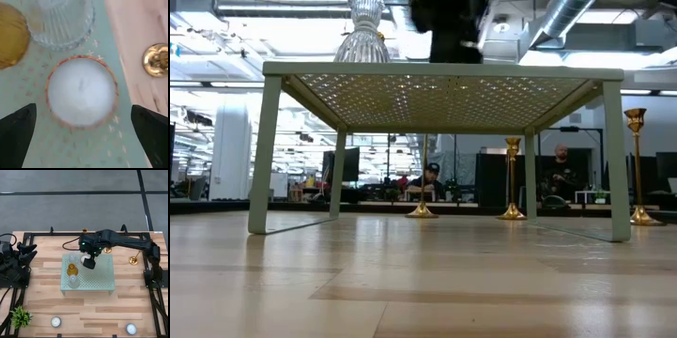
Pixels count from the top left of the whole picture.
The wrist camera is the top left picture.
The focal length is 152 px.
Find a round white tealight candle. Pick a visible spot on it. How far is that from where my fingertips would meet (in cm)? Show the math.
Where the fingertips would meet: pixel (84, 110), depth ≈ 10.9 cm
Round white tealight candle: pixel (81, 91), depth ≈ 12.2 cm
Forward = object depth − fingertip depth = 12.2 − 10.9 = 1.3 cm
Right of the fingertips ≈ -0.2 cm
Down from the fingertips ≈ -1.3 cm
Total distance = √(forward² + right² + down²) = √(1.3² + (-0.2)² + (-1.3)²) = 1.8 cm
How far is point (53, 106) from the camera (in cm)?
12.3
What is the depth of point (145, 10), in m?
0.296
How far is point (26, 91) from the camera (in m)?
0.157
